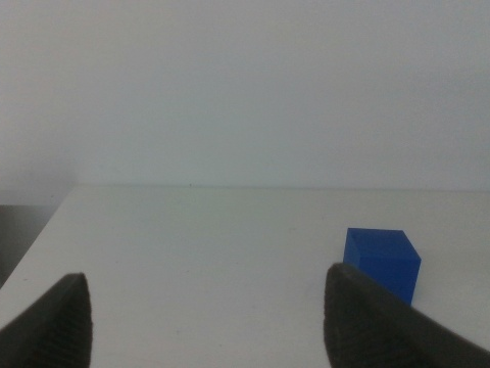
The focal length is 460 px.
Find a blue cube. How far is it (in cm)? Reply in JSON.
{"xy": [379, 250], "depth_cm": 39.7}
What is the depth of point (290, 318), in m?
0.407
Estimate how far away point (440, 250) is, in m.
0.505
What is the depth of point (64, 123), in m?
0.648
